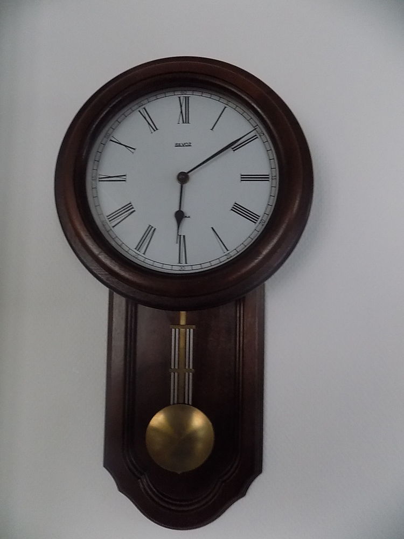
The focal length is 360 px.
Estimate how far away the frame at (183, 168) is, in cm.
45.3
